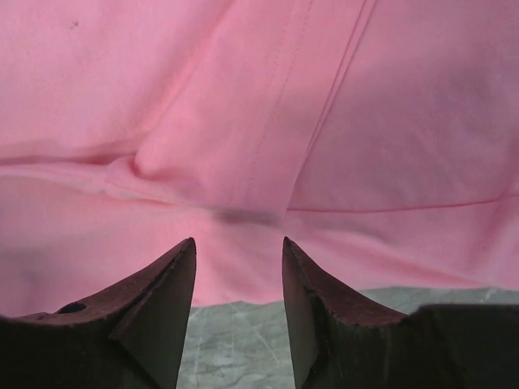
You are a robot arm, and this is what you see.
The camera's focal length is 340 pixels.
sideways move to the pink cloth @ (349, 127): right: 48 mm
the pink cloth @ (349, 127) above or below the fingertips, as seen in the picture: above
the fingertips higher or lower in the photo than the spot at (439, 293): higher
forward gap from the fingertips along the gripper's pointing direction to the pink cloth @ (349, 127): 38 mm
